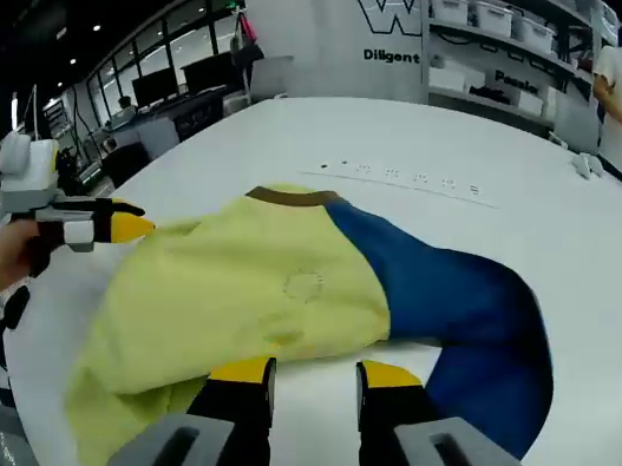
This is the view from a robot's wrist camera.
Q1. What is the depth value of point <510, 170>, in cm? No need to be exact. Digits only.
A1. 35

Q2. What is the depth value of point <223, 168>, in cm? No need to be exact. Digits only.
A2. 42

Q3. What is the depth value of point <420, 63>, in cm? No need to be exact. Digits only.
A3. 178

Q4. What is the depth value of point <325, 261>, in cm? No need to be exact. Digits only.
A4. 22

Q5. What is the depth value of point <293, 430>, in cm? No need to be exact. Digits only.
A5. 12

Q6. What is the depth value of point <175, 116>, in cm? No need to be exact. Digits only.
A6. 165

